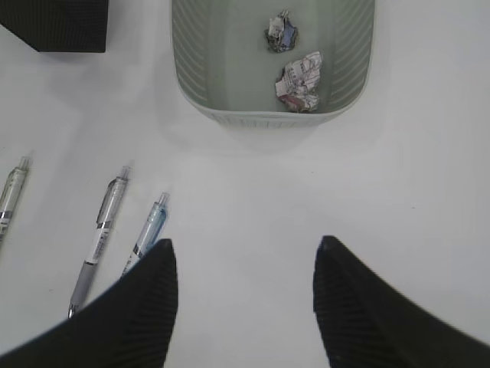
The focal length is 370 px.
> Which direction, left or right, aligns the end effector with the basket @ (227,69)?
A) right
B) left
B
> Check whether the blue pen @ (157,218) sits less than 50 centimetres away from the jaw tips.
A) No
B) Yes
B
> Check whether the pen holder @ (62,26) sits less than 63 centimetres away from the jaw tips.
A) No
B) Yes
B
> What's the gripper-frame vertical offset between the gripper's line and the basket? I need it in cm.
Up 0.7 centimetres.
> Ignoring left-right and up-down, how far ahead of the fingers along the approach axis is the basket?
A) 4.1 centimetres
B) 7.8 centimetres
C) 29.2 centimetres
D) 15.1 centimetres
C
